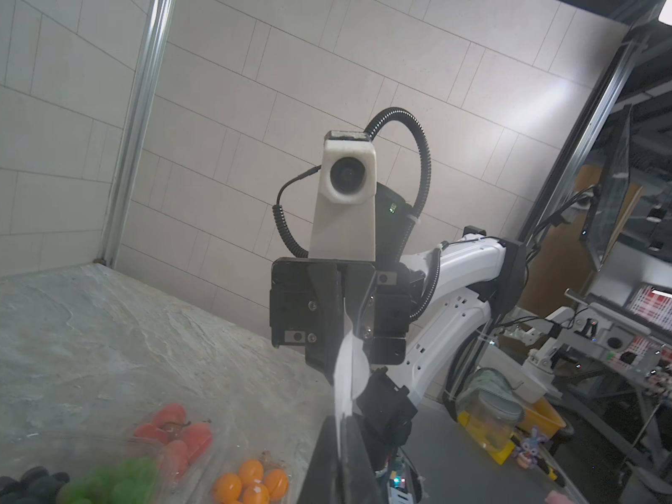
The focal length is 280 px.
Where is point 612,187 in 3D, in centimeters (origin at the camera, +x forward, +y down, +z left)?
(51.2, -11.0, -50.6)

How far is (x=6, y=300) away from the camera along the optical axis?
485 mm

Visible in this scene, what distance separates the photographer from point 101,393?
39.7cm

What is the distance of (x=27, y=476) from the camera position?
23.1 cm

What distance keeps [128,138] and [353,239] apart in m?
0.762

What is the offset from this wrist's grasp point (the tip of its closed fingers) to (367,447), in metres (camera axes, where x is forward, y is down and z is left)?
(0.315, 0.220, -0.046)

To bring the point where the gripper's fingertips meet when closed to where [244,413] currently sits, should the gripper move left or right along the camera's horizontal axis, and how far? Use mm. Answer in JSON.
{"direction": "left", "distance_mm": 154}

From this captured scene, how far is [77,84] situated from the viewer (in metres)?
0.566

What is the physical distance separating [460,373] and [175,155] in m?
0.868

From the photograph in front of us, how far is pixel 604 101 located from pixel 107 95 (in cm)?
104.8

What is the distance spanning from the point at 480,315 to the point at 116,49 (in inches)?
33.71

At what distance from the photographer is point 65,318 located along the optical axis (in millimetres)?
498

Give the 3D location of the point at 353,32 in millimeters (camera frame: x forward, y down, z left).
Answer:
(642, -451, -39)

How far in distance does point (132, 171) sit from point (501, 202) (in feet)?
2.989

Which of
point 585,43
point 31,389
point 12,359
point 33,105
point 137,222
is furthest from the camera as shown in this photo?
point 137,222

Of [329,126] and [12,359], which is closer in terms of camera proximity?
[12,359]

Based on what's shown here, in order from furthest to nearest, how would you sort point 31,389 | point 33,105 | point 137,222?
1. point 137,222
2. point 33,105
3. point 31,389

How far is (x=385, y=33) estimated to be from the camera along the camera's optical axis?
63.7 centimetres

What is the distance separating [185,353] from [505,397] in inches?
26.27

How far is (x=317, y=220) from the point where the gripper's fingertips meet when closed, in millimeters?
127

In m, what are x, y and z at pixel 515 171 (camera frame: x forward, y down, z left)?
(0.658, -0.173, -0.418)

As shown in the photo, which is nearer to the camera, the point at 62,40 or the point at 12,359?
the point at 12,359

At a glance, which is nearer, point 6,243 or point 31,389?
point 31,389

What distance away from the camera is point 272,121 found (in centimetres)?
68.5

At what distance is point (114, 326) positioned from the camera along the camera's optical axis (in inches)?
20.84

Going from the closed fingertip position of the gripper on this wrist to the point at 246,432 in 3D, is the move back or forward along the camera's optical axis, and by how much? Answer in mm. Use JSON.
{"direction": "forward", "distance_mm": 333}

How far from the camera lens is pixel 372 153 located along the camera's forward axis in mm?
188
